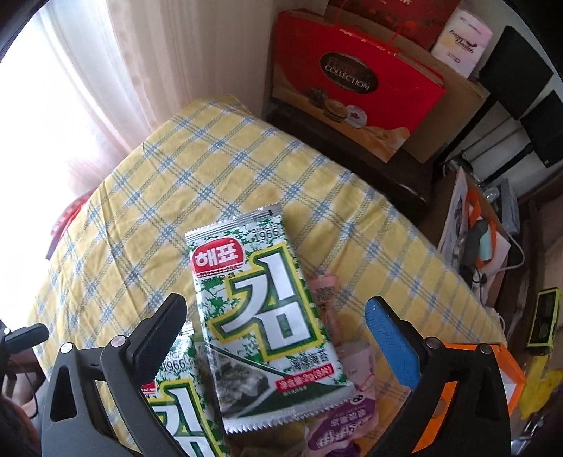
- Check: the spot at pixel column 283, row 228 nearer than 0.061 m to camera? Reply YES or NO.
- NO
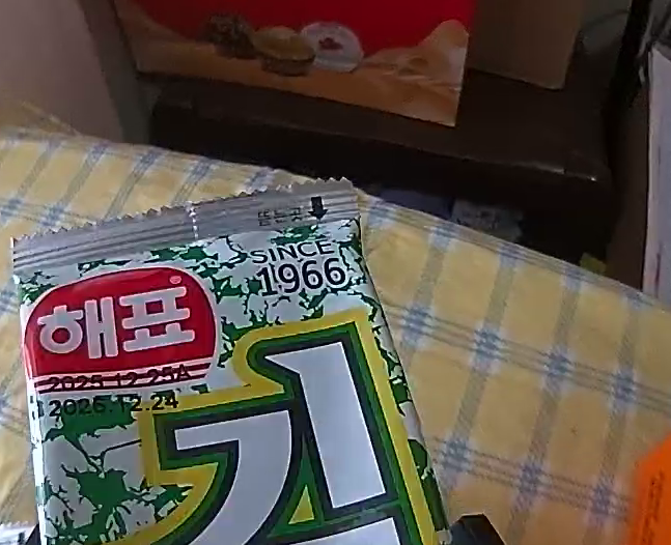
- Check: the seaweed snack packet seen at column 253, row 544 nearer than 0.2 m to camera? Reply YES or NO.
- YES
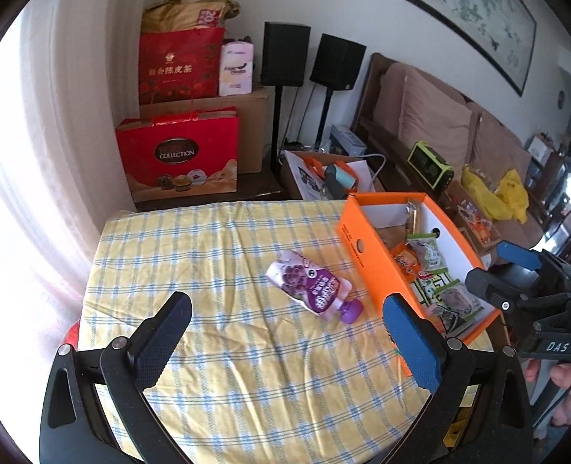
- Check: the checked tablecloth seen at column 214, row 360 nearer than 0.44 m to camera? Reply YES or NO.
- YES
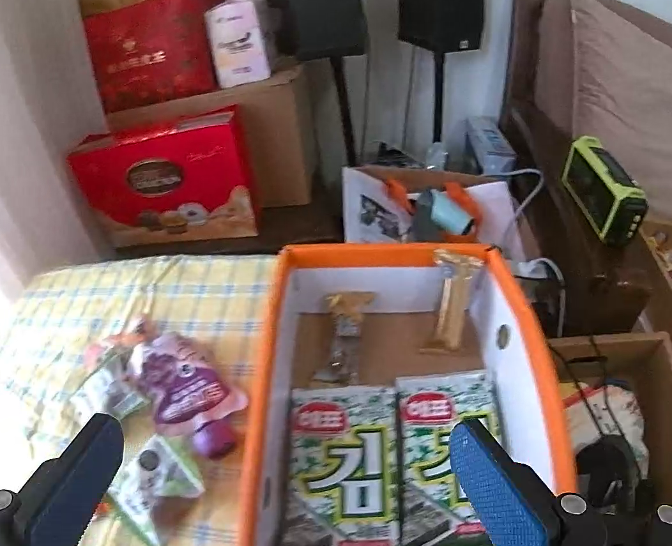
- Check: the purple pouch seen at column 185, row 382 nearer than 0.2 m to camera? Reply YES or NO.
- NO
